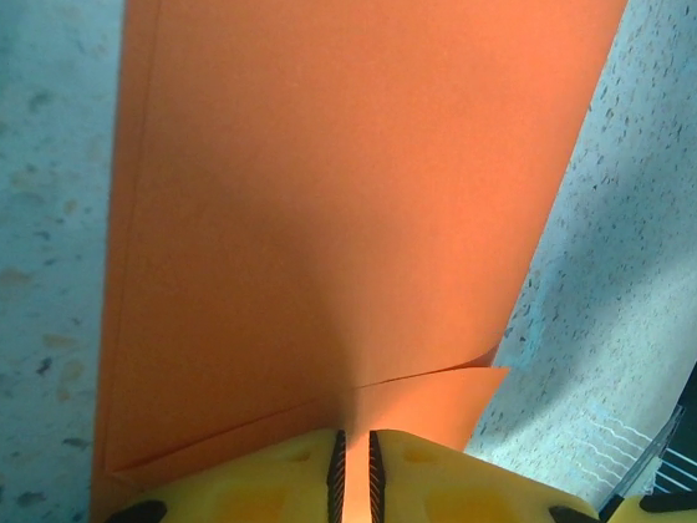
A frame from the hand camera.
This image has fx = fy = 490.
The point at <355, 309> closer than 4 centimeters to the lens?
no
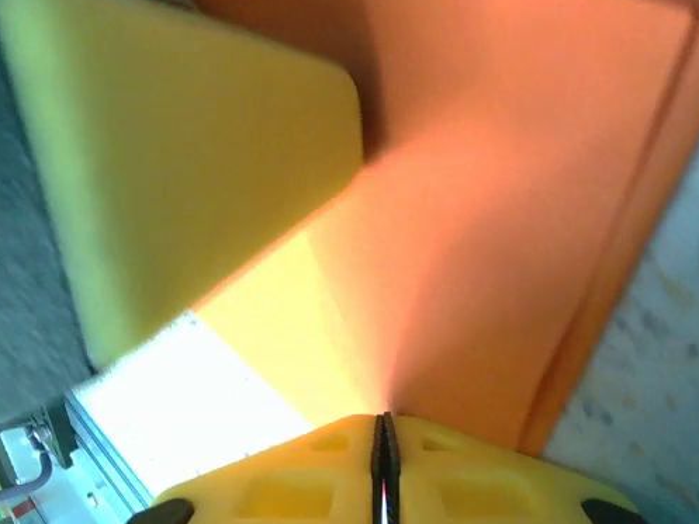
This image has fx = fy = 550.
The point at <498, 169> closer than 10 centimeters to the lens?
yes
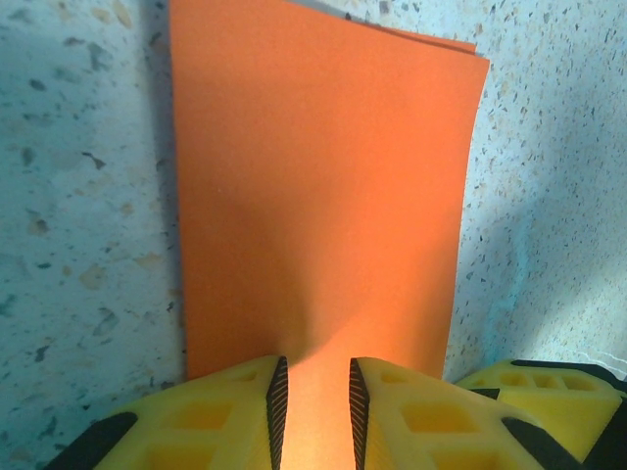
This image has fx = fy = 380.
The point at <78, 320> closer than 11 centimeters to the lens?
yes
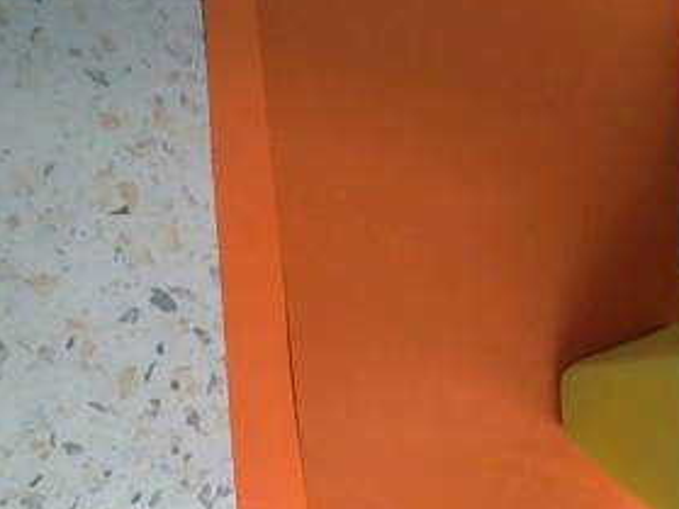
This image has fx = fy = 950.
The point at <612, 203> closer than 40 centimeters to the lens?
yes
